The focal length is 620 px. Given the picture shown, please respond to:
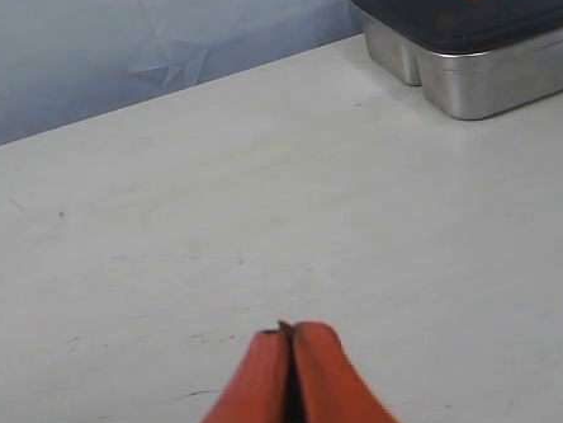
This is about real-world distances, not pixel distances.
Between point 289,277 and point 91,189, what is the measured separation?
0.741ft

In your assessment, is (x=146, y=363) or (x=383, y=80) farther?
(x=383, y=80)

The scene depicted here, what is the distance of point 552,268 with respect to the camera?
1.173ft

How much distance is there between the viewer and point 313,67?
640mm

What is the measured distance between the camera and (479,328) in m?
0.335

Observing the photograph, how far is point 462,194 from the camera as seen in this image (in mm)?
427

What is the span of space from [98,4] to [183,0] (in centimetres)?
8.8

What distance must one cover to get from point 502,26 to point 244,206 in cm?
23.6

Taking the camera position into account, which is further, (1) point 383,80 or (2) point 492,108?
(1) point 383,80

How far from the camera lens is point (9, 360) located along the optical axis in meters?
0.390

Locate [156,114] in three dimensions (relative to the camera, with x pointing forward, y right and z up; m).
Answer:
(0.629, -0.125, 0.097)

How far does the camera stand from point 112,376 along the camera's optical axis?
36.2cm

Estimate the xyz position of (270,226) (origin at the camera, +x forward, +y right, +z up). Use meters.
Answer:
(0.443, -0.008, -0.011)

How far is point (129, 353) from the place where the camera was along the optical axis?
1.223 feet

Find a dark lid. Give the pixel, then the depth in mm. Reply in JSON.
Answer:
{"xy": [471, 23], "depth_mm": 482}

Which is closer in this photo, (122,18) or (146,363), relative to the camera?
(146,363)

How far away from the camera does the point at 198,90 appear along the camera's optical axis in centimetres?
65.3

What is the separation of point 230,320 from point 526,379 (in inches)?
6.59
